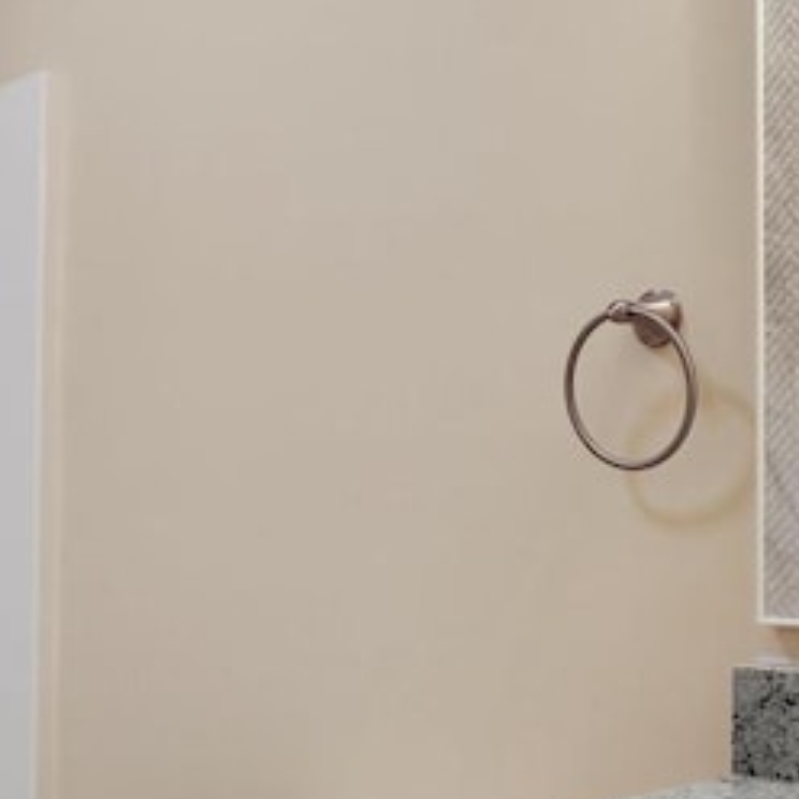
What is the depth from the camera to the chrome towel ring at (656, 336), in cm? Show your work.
Edge pixels: (634, 295), (634, 477)
Physical size parallel to the image plane ≈ 18.9 cm
Size in the image = 477 − 295 = 182 px
Focal length ≈ 1580 px
Distance = focal length × physical size / size in the image = 1580 × 18.9 / 182 = 164.1 cm
